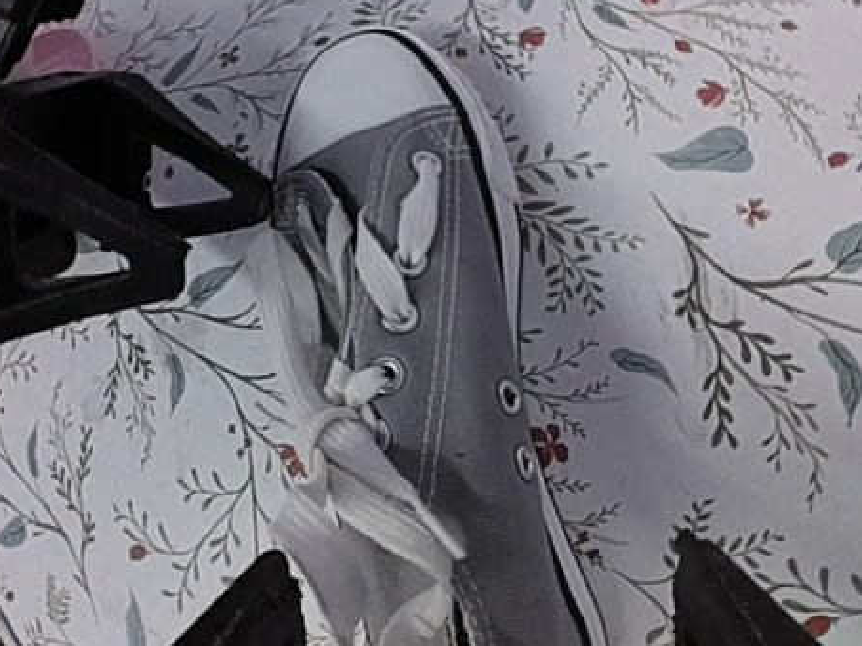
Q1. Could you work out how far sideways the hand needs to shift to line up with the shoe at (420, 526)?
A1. 0.014 meters left

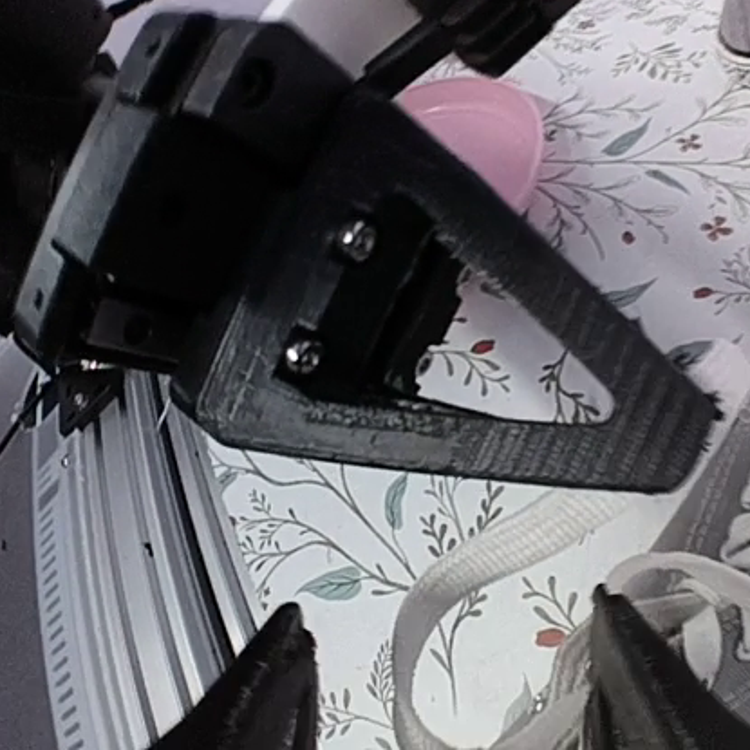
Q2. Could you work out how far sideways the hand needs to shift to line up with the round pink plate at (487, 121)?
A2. 0.026 meters right

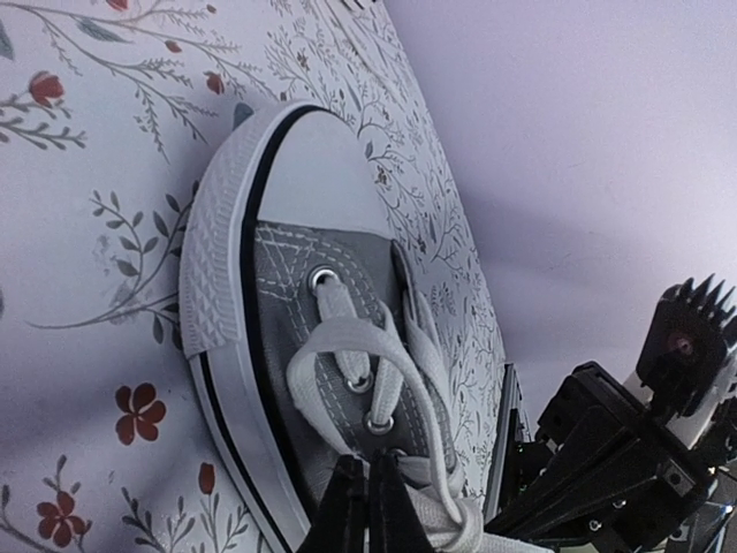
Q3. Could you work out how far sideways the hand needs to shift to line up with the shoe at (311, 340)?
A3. 0.014 meters left

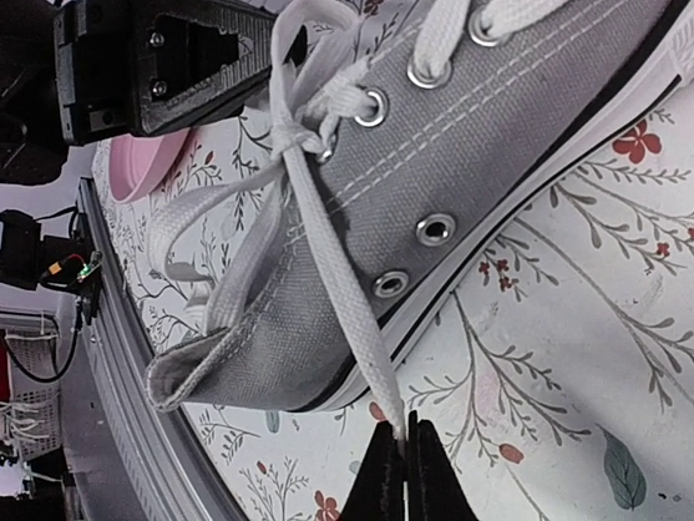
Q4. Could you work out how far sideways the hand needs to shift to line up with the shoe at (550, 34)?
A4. 0.029 meters right

